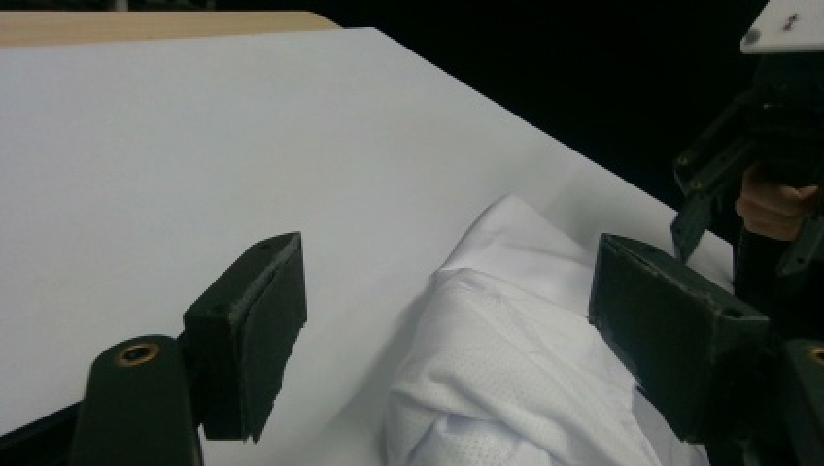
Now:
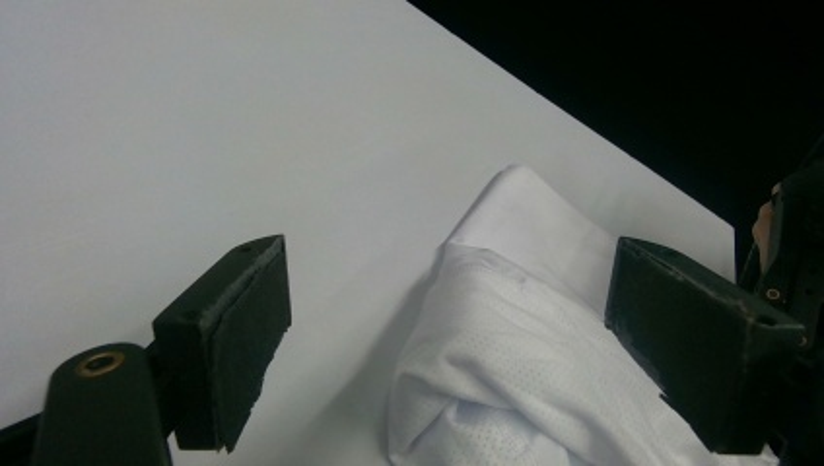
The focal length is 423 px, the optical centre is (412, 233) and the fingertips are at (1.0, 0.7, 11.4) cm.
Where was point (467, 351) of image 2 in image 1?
[447, 368]
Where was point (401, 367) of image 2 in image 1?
[391, 385]
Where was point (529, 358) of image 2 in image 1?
[505, 369]
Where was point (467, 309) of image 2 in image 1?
[450, 329]
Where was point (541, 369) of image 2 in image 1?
[518, 379]
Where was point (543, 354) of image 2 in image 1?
[519, 364]
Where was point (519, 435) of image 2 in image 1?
[504, 444]
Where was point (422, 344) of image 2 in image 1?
[409, 363]
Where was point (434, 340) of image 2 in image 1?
[418, 359]
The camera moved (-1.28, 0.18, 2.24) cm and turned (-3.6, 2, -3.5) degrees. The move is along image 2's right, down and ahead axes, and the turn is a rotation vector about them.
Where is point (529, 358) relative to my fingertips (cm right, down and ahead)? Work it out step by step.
In image 1: (505, 369)
Lens distortion: small
Without the rotation = (505, 369) rotated by (3.6, -2, 3.5) degrees = (481, 344)
Shift in x = 481 - 529 = -48 px
Pixels from centre = 481 - 412 = 69 px
Depth = (focal length · move right - pixels from centre · move ahead) / shift = (423 · (-1.28) - 69 · 2.24) / (-48) = (-541.44 - 154.56) / (-48) = -696 / (-48) = 14.5 cm
Right of the camera = (x - centre x) · depth / focal length = (529 - 412) · 14.5 / 423 = 4.0 cm
Down from the camera = (y - centre y) · depth / focal length = (358 - 233) · 14.5 / 423 = 4.3 cm
Offset = (right, down, depth) - fingertips = (4.0, 4.3, 14.5) - (1.0, 0.7, 11.4) = (3.0, 3.6, 3.1) cm
Between the fingers? no
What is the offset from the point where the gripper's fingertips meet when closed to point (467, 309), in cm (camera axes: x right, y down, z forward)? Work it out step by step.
In image 1: (450, 329)
Lens distortion: small
Without the rotation = (450, 329) rotated by (3.6, -2, 3.5) degrees = (430, 303)
Shift in x = 430 - 467 = -37 px
Pixels from centre = 430 - 412 = 18 px
Depth = (focal length · move right - pixels from centre · move ahead) / shift = (423 · (-1.28) - 18 · 2.24) / (-37) = (-541.44 - 40.32) / (-37) = -581.76 / (-37) = 15.7 cm
Right of the camera = (x - centre x) · depth / focal length = (467 - 412) · 15.7 / 423 = 2.0 cm
Down from the camera = (y - centre y) · depth / focal length = (309 - 233) · 15.7 / 423 = 2.8 cm
Offset = (right, down, depth) - fingertips = (2.0, 2.8, 15.7) - (1.0, 0.7, 11.4) = (1.0, 2.1, 4.3) cm
Between the fingers? no
